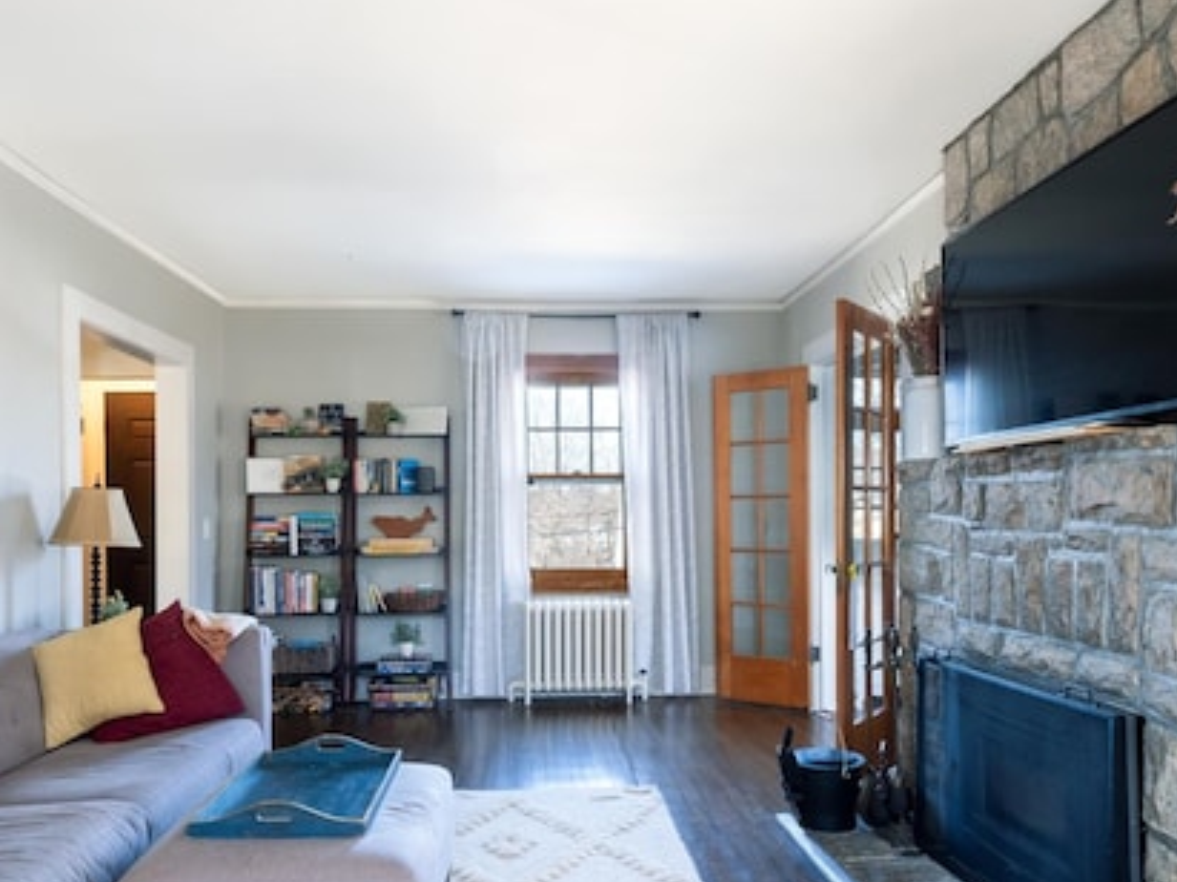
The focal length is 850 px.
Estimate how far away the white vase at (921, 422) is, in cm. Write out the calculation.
Opposite edges: (920, 375), (921, 459)
Actual span ~ 31.1 cm
Span in pixels = sqrt((921 - 920)**2 + (459 - 375)**2) = 84 px
Depth = focal length * actual span / span in pixels = 850 * 31.1 / 84 = 314.7 cm
